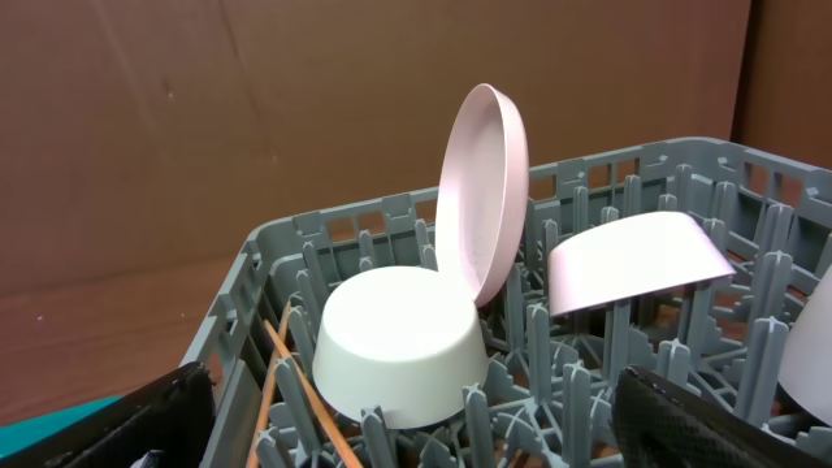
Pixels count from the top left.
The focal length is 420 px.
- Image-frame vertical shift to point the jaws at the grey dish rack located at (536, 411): down
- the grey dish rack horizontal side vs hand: right
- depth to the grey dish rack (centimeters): 28.1
